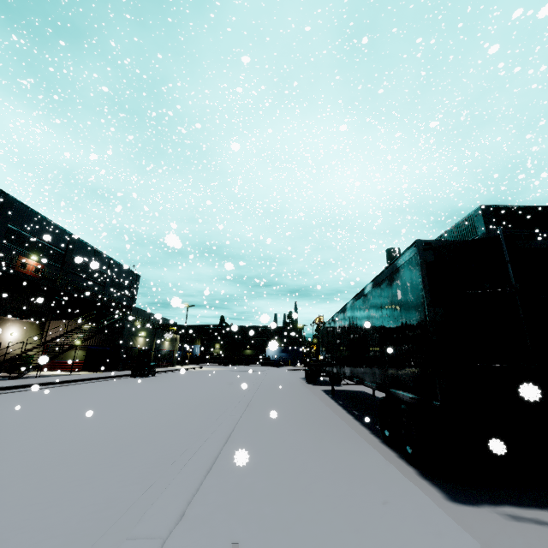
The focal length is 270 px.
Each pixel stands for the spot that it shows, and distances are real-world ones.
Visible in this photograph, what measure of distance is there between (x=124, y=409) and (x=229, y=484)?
767 cm

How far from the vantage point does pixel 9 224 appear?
24531 millimetres

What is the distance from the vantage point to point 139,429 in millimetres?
6617

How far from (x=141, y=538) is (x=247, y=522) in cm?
86

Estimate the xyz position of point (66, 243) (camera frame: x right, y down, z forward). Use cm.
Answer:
(-2361, -346, 3116)

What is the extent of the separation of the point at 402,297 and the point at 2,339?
3265 centimetres

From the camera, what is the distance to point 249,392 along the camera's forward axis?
1177 centimetres

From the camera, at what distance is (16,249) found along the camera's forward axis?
25.2m

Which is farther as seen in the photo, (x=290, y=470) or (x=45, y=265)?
(x=45, y=265)

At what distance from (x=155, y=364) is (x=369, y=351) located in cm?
2286

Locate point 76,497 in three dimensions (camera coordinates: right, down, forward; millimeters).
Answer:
(-2424, 2740, 3365)

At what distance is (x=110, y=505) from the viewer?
10.5ft

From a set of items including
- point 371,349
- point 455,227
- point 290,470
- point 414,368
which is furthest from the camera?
point 455,227

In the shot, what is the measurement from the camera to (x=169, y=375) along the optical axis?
2677 centimetres

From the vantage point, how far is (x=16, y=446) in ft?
17.1

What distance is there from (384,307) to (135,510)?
19.0 ft

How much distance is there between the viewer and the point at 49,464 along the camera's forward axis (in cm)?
439

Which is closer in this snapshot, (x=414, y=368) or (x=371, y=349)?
(x=414, y=368)

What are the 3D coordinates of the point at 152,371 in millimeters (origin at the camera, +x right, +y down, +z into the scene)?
(-10889, 8734, 24625)

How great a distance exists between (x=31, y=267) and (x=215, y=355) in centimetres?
4902

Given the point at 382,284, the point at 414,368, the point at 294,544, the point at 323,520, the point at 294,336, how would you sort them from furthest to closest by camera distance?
the point at 294,336
the point at 382,284
the point at 414,368
the point at 323,520
the point at 294,544

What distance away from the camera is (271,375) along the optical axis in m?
25.0

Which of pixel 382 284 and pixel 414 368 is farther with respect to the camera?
pixel 382 284
